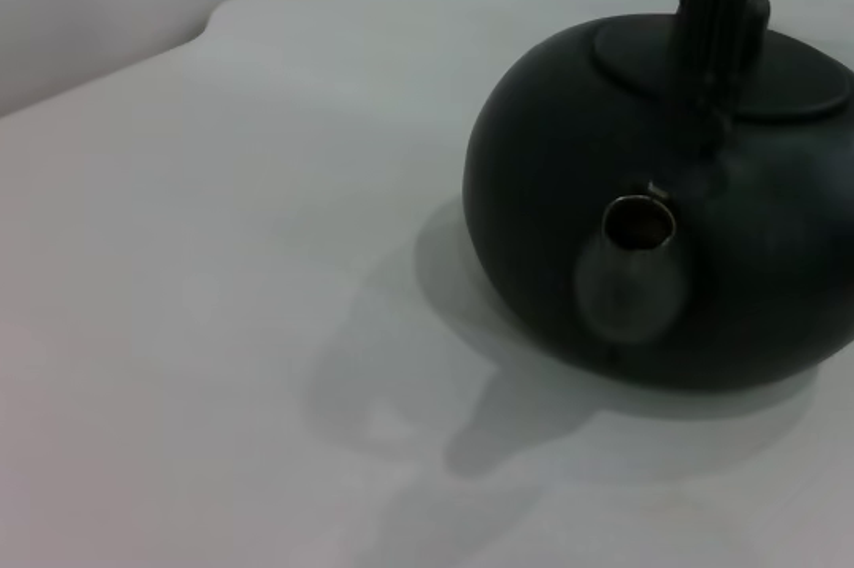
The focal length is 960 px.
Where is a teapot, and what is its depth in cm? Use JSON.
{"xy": [723, 232], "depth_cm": 24.0}
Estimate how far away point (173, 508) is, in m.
0.24
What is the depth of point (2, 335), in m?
0.29
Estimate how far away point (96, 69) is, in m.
0.47
